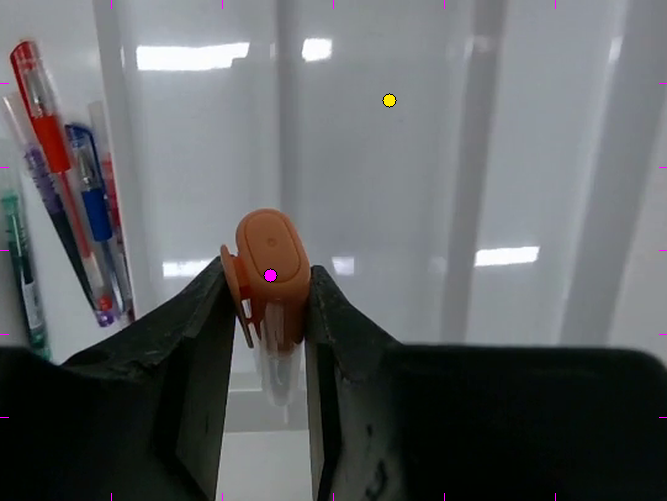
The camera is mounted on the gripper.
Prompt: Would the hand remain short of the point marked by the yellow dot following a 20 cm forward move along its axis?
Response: No

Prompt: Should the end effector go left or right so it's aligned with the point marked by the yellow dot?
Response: Easy: right.

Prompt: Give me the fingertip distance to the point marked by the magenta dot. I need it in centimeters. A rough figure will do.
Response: 2 cm, roughly.

